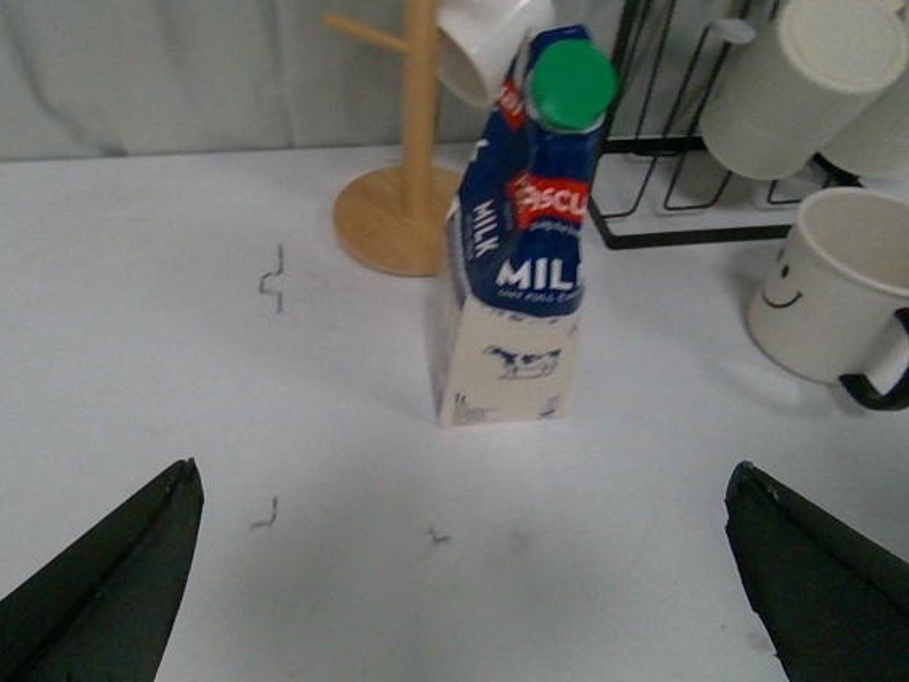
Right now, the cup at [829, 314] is 34.5 centimetres from the gripper tips.
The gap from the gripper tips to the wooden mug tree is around 39.1 centimetres.
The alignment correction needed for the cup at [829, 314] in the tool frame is 23.4 centimetres right and 9.9 centimetres down.
